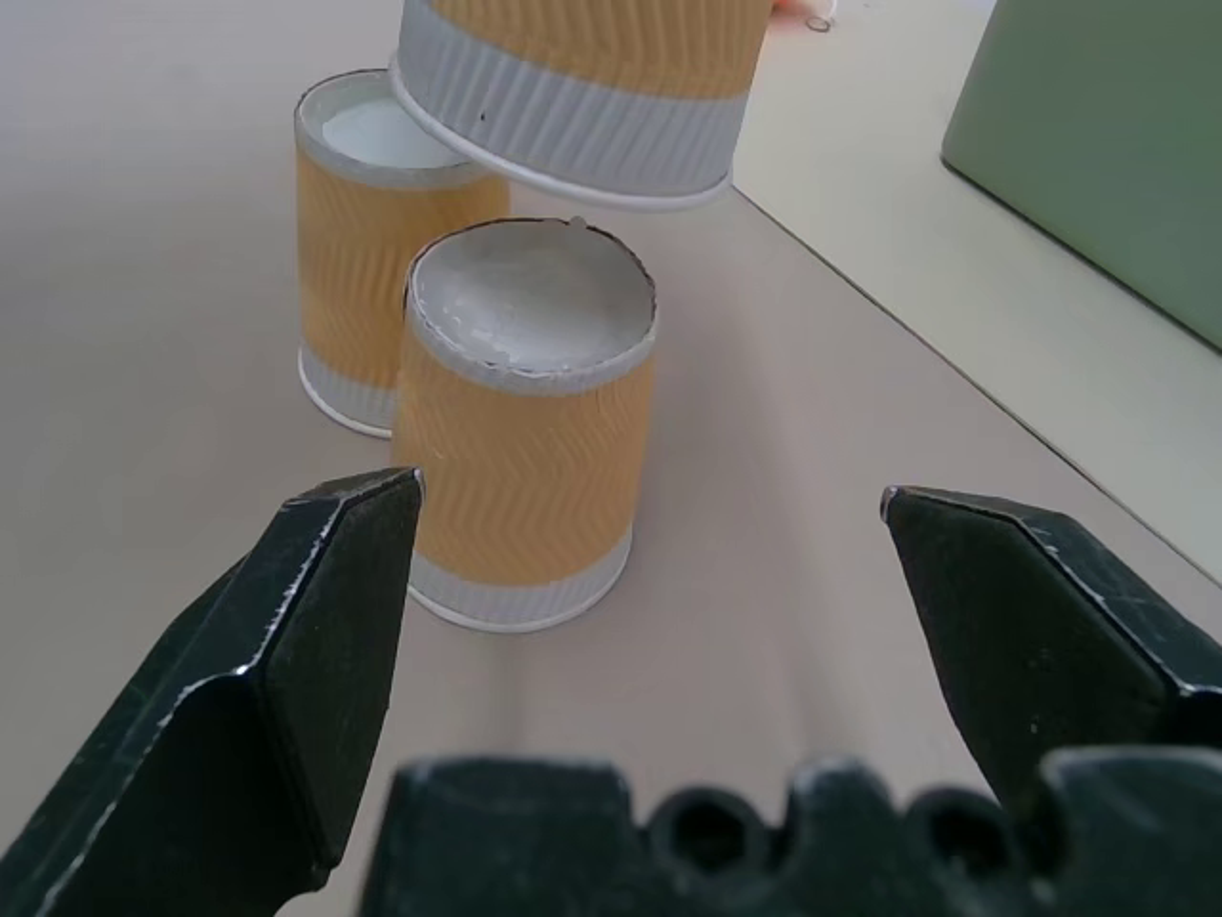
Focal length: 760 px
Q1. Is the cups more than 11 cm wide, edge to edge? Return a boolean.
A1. False

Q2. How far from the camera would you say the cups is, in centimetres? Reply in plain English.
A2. Estimated at 15.8 cm.

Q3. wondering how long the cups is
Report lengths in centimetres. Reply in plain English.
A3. About 10.3 cm, I think.

